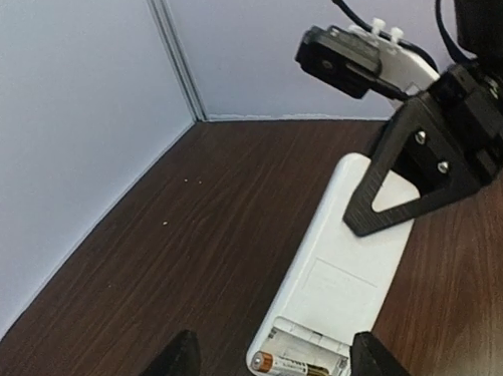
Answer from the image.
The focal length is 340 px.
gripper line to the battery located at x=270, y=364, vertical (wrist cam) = down by 5.7 cm
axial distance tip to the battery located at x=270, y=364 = 3.1 cm
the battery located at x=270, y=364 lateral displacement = left by 0.2 cm
